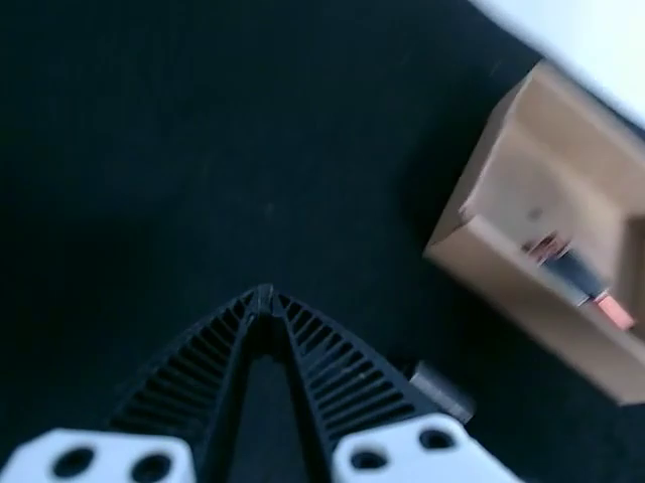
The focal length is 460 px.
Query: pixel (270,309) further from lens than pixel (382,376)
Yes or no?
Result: Yes
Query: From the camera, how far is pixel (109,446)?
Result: 2.9 inches
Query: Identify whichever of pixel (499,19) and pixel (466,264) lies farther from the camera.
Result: Pixel (499,19)
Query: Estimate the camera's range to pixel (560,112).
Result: 15.3 inches
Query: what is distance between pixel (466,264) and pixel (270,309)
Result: 8.6 inches
